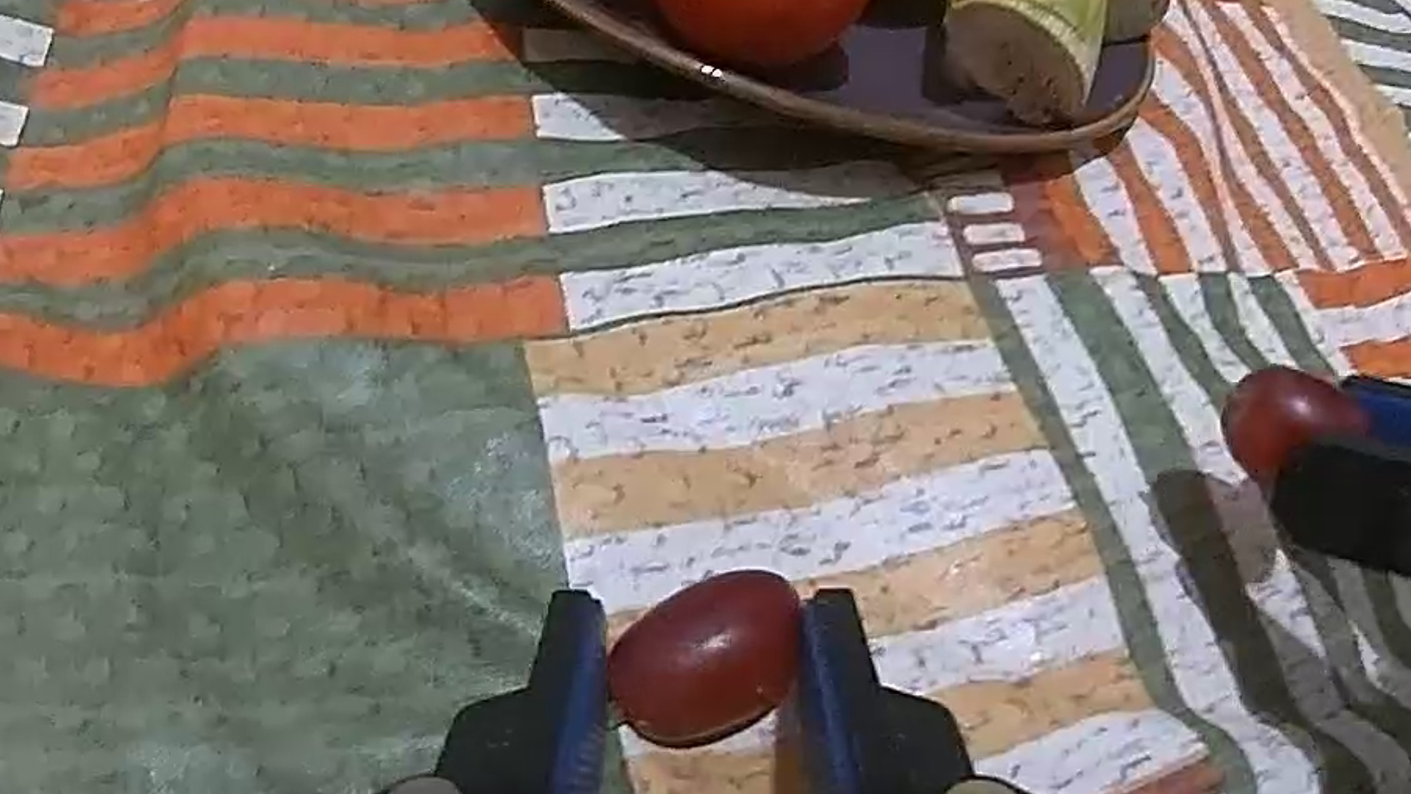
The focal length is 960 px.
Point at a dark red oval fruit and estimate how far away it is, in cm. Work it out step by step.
Location: (710, 656)
Opposite edges: (678, 593), (744, 726)
Size in pixels = sqrt((744 - 678)^2 + (726 - 593)^2) = 148 px
True size: about 1.9 cm
Depth = focal length * true size / size in pixels = 960 * 1.9 / 148 = 12.3 cm
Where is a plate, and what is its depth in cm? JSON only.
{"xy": [884, 77], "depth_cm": 21.4}
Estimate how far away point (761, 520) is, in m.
0.146
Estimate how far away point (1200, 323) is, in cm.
19.5
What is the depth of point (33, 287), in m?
0.147
